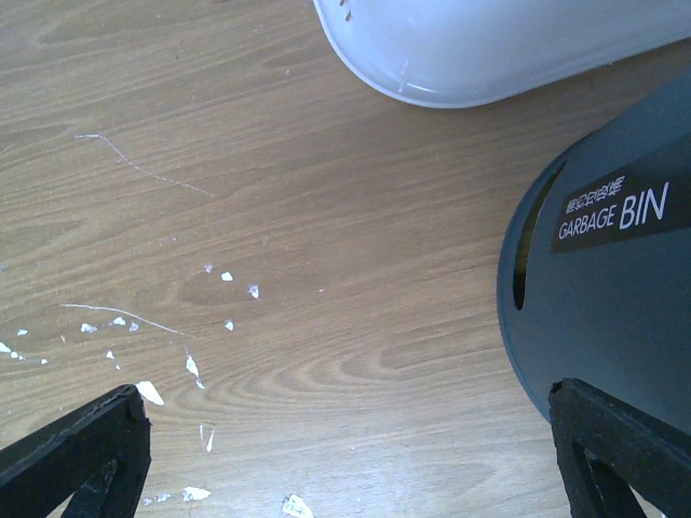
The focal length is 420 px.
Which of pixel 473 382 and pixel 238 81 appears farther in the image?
pixel 238 81

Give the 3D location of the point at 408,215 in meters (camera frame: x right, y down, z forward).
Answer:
(0.038, -0.028, 0.261)

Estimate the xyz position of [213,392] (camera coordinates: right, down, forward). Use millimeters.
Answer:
(-86, 84, 269)

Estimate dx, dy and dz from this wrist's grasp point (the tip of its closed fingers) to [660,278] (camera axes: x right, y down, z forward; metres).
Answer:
(0.081, -0.028, 0.013)

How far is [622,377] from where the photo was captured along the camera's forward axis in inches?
4.82

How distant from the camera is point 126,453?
0.284ft

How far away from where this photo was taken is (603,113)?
0.251 metres

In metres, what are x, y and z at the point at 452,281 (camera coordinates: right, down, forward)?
(0.064, 0.012, 0.255)

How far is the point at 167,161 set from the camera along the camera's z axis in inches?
11.26

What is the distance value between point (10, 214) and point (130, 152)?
100 millimetres

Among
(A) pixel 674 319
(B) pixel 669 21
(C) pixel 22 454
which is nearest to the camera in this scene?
(C) pixel 22 454

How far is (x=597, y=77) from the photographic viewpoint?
0.829 feet

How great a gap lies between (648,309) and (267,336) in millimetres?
206

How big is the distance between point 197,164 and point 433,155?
0.511 feet

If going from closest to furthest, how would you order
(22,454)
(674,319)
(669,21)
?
(22,454) < (674,319) < (669,21)

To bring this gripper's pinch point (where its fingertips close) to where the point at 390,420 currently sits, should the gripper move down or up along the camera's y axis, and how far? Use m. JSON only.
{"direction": "down", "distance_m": 0.063}

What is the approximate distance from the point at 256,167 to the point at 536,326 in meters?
0.192

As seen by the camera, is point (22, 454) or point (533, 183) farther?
point (533, 183)

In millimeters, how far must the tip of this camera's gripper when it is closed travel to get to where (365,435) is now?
175

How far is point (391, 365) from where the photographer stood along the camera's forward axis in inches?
10.05

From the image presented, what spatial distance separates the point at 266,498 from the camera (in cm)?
25.9

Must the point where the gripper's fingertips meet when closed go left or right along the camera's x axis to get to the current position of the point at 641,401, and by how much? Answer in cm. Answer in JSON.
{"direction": "right", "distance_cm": 8.0}

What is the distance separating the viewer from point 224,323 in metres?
0.271

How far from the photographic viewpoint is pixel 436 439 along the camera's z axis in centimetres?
24.9

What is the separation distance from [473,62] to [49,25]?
0.305 metres

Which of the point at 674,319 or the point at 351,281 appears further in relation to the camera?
the point at 351,281

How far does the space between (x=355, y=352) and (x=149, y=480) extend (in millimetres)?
158
